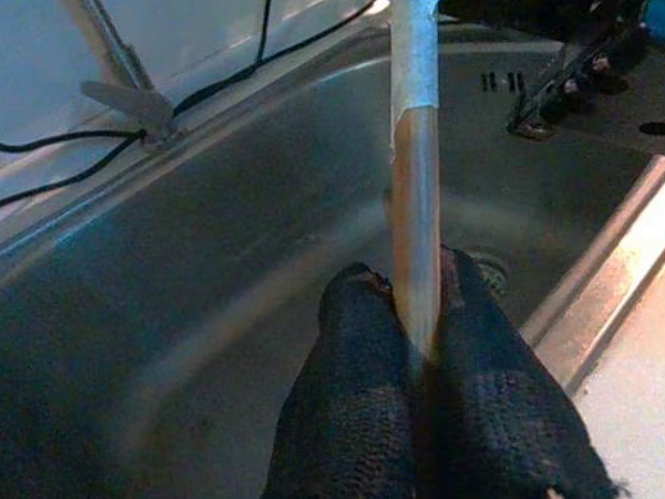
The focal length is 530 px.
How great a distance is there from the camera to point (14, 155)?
1.505ft

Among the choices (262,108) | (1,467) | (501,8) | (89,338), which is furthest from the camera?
(262,108)

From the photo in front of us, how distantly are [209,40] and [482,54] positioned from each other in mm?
280

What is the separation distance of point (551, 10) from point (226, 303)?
450mm

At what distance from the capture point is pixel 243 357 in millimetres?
483

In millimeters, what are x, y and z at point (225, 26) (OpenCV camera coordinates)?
(-112, -236, 549)

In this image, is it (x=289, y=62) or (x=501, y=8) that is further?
(x=289, y=62)

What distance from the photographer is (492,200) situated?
1.704 feet

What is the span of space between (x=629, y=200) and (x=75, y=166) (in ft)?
1.480

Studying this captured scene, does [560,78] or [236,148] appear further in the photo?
[236,148]

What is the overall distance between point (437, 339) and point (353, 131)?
48.2 centimetres

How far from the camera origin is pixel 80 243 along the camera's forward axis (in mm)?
421

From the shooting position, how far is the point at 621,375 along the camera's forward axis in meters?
0.163

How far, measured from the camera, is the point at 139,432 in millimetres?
438

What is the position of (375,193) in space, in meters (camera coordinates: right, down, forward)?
(0.049, -0.063, 0.576)

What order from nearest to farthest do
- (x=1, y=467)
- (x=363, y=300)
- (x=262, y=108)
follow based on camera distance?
(x=363, y=300), (x=1, y=467), (x=262, y=108)

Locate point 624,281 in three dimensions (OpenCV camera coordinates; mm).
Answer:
(111, 12, 189)

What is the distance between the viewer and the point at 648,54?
0.068 meters

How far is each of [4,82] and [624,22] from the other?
0.492 m

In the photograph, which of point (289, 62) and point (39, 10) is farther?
point (289, 62)

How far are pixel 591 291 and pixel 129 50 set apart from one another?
0.421 meters

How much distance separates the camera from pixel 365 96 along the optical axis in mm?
522

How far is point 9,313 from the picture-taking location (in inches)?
15.04
